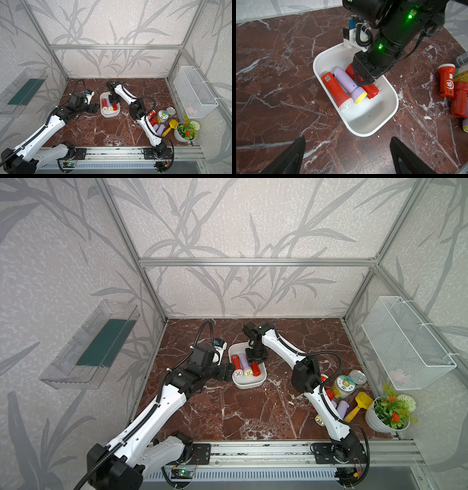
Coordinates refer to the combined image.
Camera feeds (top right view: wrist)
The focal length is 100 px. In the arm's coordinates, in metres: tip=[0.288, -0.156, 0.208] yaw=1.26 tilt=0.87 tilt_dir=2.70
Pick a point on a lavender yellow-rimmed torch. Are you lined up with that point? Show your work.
Lavender yellow-rimmed torch: pixel (348, 80)
Where the gripper would land if lowered straight down: (337, 134)
Gap right in the image ≈ 0.026 m
Gap up in the image ≈ 0.141 m
Image right, in the arm's axes = (cos(yaw), sin(yaw)) = (cos(1.26), sin(1.26)) = (0.306, 0.952)
Image up, in the arm's axes = (-sin(yaw), cos(yaw)) = (-0.952, 0.306)
Move = gap right * image right + gap up * image up = 0.026 * (0.306, 0.952) + 0.141 * (-0.952, 0.306) = (-0.126, 0.068) m
Target = tip + move = (0.288, -0.156) + (-0.126, 0.068) = (0.162, -0.088) m
Distance to move = sqrt((-0.126)^2 + 0.068^2) = 0.143 m
Lined up (within 0.02 m)? 0.143 >= 0.02, so no
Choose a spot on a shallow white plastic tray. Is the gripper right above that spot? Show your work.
Shallow white plastic tray: pixel (367, 118)
Where the gripper would land if lowered straight down: (337, 134)
Gap right in the image ≈ 0.090 m
Gap up in the image ≈ 0.038 m
Image right, in the arm's axes = (cos(yaw), sin(yaw)) = (cos(1.26), sin(1.26)) = (0.306, 0.952)
Image up, in the arm's axes = (-sin(yaw), cos(yaw)) = (-0.952, 0.306)
Move = gap right * image right + gap up * image up = 0.090 * (0.306, 0.952) + 0.038 * (-0.952, 0.306) = (-0.009, 0.097) m
Target = tip + move = (0.288, -0.156) + (-0.009, 0.097) = (0.279, -0.059) m
Distance to move = sqrt((-0.009)^2 + 0.097^2) = 0.097 m
Lined up (within 0.02 m)? 0.097 >= 0.02, so no
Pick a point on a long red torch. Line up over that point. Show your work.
Long red torch: pixel (335, 88)
Where the gripper would land if lowered straight down: (337, 134)
Gap right in the image ≈ -0.011 m
Gap up in the image ≈ 0.112 m
Image right, in the arm's axes = (cos(yaw), sin(yaw)) = (cos(1.26), sin(1.26)) = (0.306, 0.952)
Image up, in the arm's axes = (-sin(yaw), cos(yaw)) = (-0.952, 0.306)
Move = gap right * image right + gap up * image up = -0.011 * (0.306, 0.952) + 0.112 * (-0.952, 0.306) = (-0.110, 0.024) m
Target = tip + move = (0.288, -0.156) + (-0.110, 0.024) = (0.178, -0.132) m
Distance to move = sqrt((-0.110)^2 + 0.024^2) = 0.113 m
Lined up before moving (within 0.02 m)? 0.113 >= 0.02, so no
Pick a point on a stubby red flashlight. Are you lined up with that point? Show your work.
Stubby red flashlight: pixel (371, 90)
Where the gripper would land if lowered straight down: (337, 134)
Gap right in the image ≈ 0.099 m
Gap up in the image ≈ 0.115 m
Image right, in the arm's axes = (cos(yaw), sin(yaw)) = (cos(1.26), sin(1.26)) = (0.306, 0.952)
Image up, in the arm's axes = (-sin(yaw), cos(yaw)) = (-0.952, 0.306)
Move = gap right * image right + gap up * image up = 0.099 * (0.306, 0.952) + 0.115 * (-0.952, 0.306) = (-0.079, 0.129) m
Target = tip + move = (0.288, -0.156) + (-0.079, 0.129) = (0.209, -0.027) m
Distance to move = sqrt((-0.079)^2 + 0.129^2) = 0.151 m
Lined up (within 0.02 m)? 0.151 >= 0.02, so no
